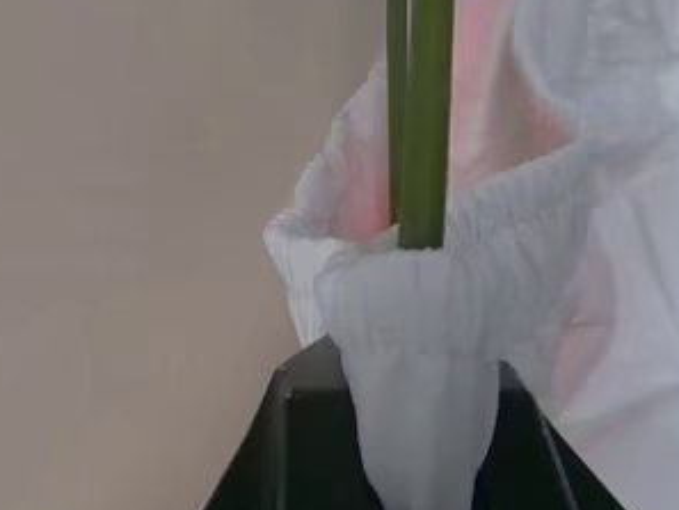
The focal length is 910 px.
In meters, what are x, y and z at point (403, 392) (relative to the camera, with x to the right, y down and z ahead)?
(0.005, 0.010, 0.066)

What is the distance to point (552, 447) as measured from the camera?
2.64 inches

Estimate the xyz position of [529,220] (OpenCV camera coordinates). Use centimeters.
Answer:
(1.6, -0.3, 7.8)

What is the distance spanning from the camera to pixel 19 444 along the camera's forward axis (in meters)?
0.23

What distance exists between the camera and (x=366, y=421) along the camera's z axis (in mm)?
66

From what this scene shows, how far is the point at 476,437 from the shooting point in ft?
0.22

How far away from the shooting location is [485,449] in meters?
0.07

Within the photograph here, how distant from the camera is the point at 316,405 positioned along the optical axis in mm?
69

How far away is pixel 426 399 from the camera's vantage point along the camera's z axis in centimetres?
6.6

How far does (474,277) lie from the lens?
68 millimetres

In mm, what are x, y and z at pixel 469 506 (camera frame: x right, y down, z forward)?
(10, 19, 65)

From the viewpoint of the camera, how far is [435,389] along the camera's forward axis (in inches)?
2.61
